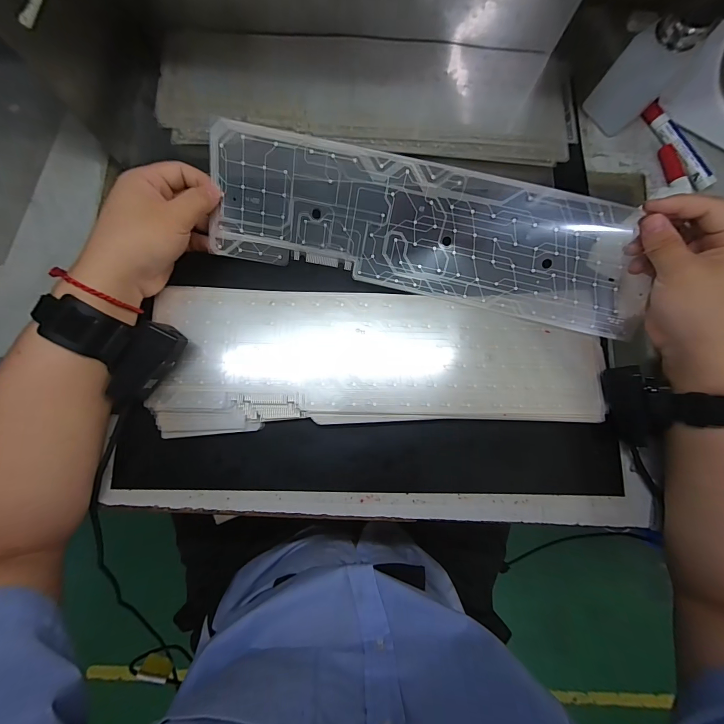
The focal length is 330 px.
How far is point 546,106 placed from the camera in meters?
0.376

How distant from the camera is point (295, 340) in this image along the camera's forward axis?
1.021ft

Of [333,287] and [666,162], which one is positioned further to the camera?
[666,162]

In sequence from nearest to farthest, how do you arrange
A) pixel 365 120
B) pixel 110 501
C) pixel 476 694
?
pixel 476 694 < pixel 110 501 < pixel 365 120

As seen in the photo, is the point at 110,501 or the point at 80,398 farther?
the point at 110,501

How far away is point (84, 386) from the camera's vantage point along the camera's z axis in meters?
0.264

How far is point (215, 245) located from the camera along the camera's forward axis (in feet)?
1.039

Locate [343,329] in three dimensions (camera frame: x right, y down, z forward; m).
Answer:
(-0.018, -0.030, 0.312)

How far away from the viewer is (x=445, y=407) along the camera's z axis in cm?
30.5

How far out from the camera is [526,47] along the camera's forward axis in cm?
38.0

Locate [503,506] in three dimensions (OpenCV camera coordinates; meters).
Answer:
(0.135, 0.137, 0.316)

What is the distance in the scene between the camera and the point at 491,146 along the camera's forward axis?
0.360 m

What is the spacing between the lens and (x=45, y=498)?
25.0cm

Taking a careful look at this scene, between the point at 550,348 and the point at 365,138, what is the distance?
11.43 inches

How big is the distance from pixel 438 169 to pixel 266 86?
0.233 meters

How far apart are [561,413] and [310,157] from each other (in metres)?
0.324

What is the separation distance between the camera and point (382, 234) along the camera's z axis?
0.315 m

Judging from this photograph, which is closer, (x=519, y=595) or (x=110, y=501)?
(x=110, y=501)

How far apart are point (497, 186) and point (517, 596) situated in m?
0.810

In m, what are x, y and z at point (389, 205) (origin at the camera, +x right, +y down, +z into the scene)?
(0.025, -0.143, 0.303)

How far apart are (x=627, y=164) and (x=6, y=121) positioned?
70.5 cm

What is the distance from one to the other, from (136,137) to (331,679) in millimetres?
548

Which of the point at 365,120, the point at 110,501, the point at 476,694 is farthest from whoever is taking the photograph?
the point at 365,120
